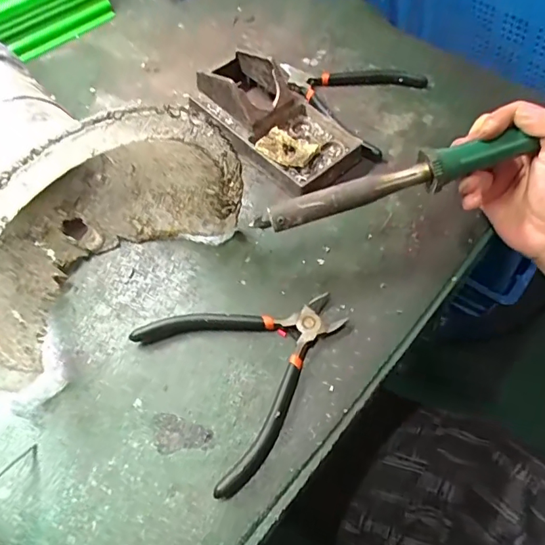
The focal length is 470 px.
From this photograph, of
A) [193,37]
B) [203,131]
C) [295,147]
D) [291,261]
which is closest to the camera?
[203,131]

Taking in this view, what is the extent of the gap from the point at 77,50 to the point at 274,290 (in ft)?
1.26

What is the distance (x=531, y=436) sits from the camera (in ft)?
3.45

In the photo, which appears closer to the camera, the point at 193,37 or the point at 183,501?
the point at 183,501

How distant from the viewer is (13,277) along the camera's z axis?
0.34m

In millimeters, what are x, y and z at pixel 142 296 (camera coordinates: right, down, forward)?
(-102, 19, 369)

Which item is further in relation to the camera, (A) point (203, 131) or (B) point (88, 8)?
(B) point (88, 8)

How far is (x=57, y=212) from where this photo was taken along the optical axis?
0.40 metres

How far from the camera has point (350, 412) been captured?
31.8 centimetres

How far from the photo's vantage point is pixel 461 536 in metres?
0.38

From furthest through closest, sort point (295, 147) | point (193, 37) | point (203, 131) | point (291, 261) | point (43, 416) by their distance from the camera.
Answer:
point (193, 37) > point (295, 147) > point (291, 261) > point (43, 416) > point (203, 131)

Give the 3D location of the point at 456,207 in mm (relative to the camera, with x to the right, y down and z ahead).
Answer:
(156, -55, 393)

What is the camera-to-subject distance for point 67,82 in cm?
49.8

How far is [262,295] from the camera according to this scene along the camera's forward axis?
36.5 centimetres

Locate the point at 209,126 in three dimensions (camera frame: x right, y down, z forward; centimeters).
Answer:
(-3.8, -8.9, 28.5)

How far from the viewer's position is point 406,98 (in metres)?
0.47

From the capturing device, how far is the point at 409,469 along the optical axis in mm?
410

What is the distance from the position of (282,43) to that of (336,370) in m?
0.38

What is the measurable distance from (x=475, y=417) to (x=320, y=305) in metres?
0.89

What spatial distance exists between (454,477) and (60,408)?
12.68 inches

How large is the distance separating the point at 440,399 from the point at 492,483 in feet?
2.32

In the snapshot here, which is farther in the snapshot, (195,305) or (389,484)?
(389,484)

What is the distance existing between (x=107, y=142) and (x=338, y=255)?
0.21 m
